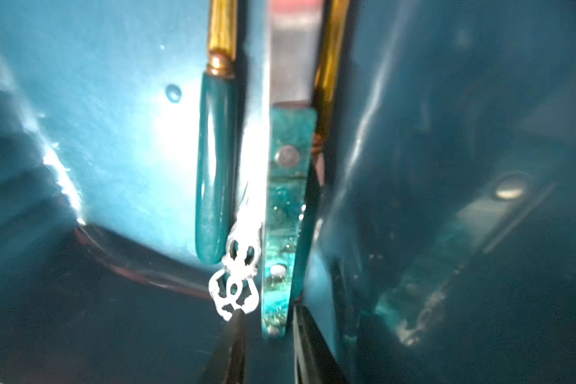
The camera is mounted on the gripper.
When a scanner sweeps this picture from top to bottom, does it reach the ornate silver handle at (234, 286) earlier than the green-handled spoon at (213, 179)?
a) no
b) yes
a
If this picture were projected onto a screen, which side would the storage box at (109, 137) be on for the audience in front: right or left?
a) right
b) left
b
